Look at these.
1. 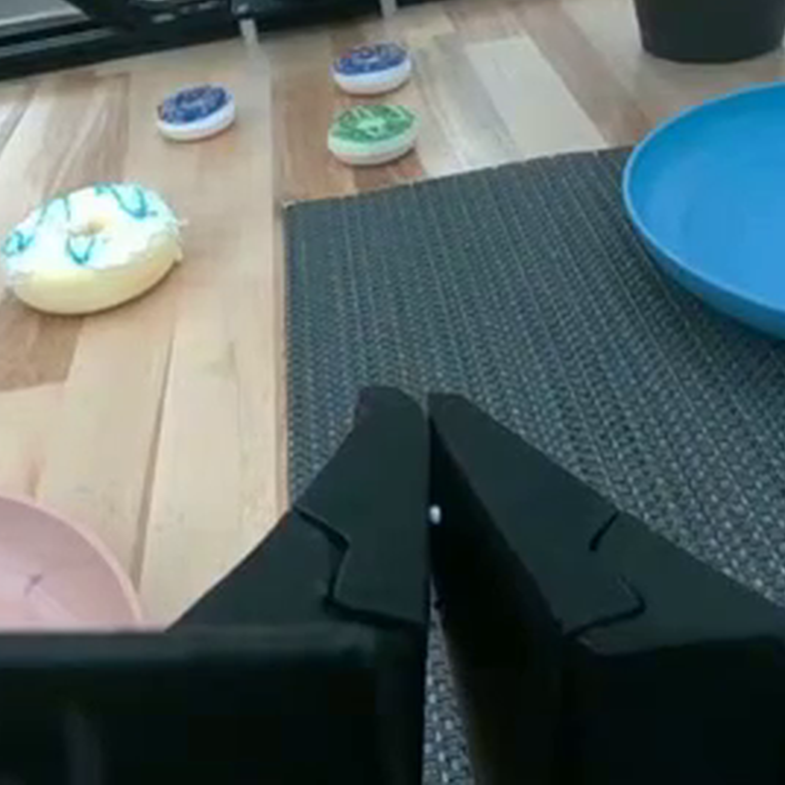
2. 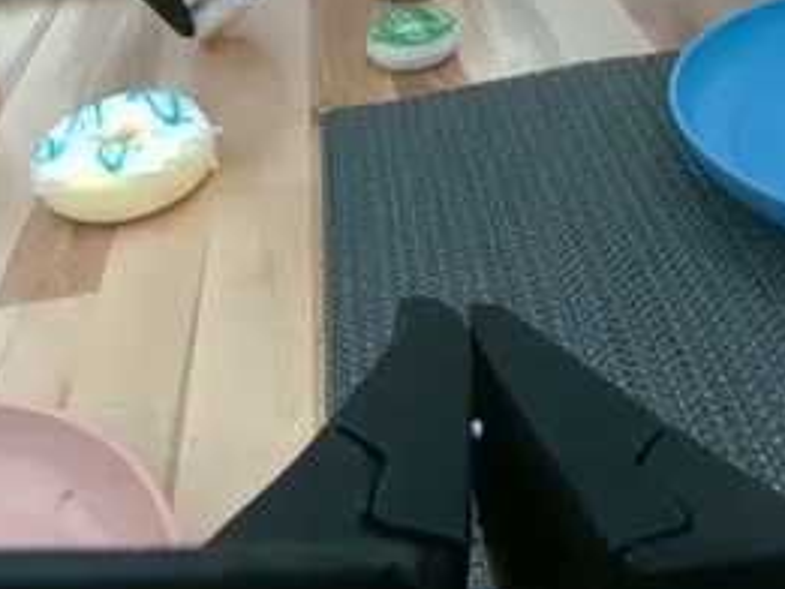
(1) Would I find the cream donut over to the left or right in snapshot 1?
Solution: Left
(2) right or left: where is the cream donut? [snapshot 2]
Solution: Left
